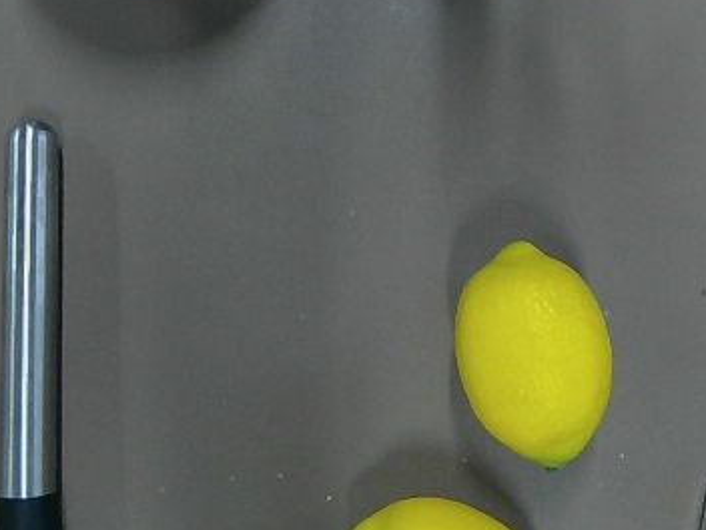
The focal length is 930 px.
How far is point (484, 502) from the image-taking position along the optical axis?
1.411 ft

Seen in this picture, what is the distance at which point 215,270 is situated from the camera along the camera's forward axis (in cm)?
44.1

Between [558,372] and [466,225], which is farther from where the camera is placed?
[466,225]

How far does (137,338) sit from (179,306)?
2.5 centimetres

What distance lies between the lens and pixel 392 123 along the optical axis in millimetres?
442

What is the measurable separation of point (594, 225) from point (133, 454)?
0.787 ft

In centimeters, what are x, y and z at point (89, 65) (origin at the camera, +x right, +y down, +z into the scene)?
(-13.1, -9.9, 45.0)

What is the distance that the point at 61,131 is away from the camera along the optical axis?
0.448 metres

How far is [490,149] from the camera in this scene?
1.441 ft

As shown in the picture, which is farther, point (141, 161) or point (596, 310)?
point (141, 161)

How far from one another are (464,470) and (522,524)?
3.5cm

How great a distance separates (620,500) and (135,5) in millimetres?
328

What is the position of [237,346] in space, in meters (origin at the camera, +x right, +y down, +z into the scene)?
(-0.054, 0.038, 0.438)

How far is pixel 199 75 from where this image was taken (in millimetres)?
447

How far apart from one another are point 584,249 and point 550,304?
0.067 metres

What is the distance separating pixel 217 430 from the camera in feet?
1.433

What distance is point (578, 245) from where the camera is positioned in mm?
435

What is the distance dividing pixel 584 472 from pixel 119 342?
0.223 metres

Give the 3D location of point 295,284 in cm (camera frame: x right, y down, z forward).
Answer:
(-2.7, 0.9, 43.9)

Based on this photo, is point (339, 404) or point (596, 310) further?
point (339, 404)

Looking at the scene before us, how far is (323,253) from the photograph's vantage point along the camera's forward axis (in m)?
0.439
